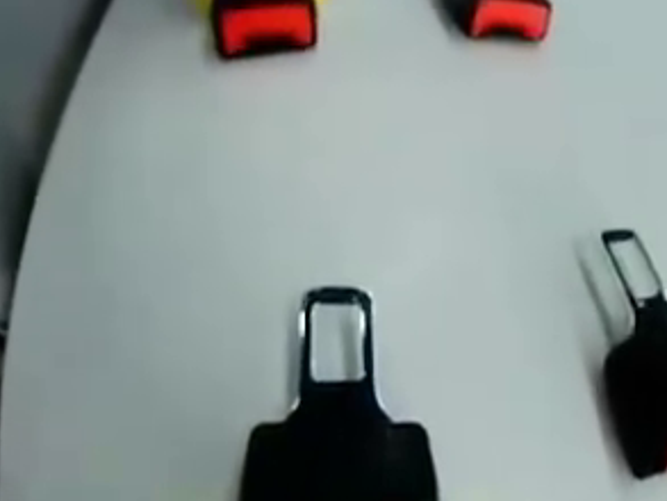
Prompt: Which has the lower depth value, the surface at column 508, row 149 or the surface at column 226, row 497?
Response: surface at column 226, row 497

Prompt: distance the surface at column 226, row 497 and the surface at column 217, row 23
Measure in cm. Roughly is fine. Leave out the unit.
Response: 20

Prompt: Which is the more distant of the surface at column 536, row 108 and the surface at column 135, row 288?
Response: surface at column 536, row 108

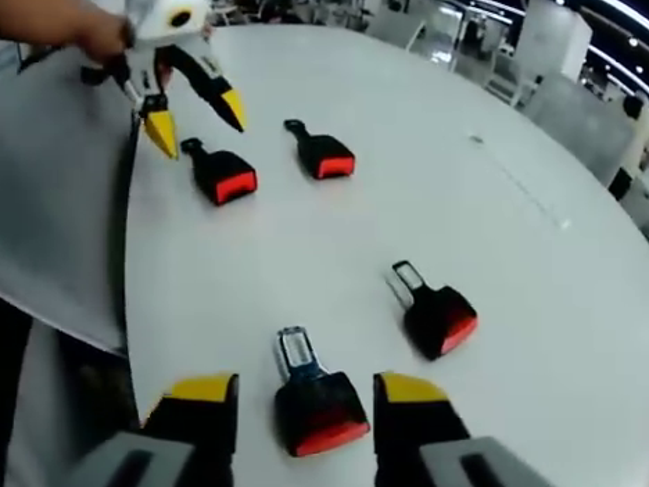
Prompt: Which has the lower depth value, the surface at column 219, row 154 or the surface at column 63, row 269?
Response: surface at column 63, row 269

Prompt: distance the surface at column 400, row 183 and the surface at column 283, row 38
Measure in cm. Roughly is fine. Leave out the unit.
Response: 106

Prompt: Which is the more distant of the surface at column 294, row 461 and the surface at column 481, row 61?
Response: surface at column 481, row 61

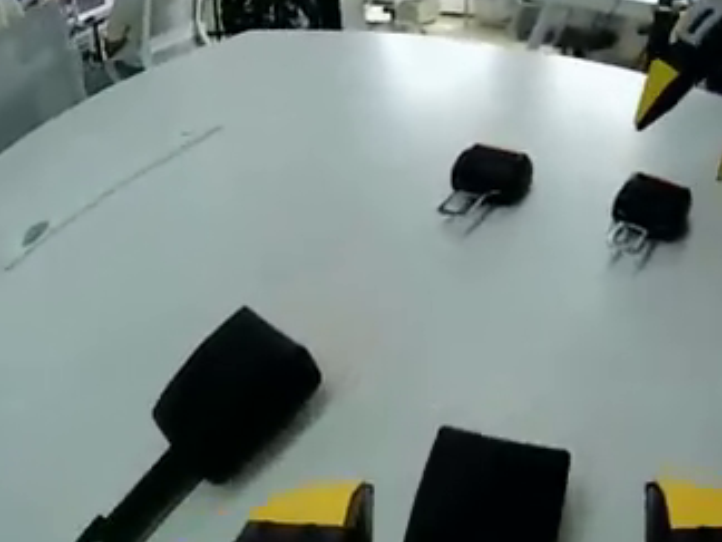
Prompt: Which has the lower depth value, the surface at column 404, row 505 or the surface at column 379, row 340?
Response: surface at column 404, row 505

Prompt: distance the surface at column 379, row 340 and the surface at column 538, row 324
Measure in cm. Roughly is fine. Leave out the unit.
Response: 8

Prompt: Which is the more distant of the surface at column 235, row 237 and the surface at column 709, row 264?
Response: surface at column 235, row 237

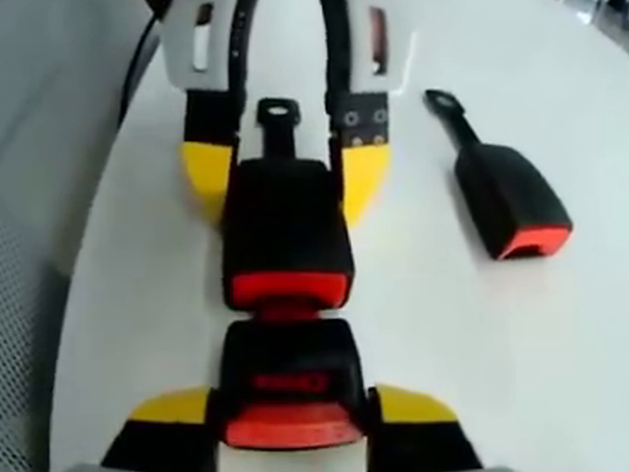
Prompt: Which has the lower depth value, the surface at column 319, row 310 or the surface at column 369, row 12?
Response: surface at column 369, row 12

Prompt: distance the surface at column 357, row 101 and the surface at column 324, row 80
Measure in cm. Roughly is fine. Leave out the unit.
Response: 14

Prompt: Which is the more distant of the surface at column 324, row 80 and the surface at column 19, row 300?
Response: surface at column 324, row 80

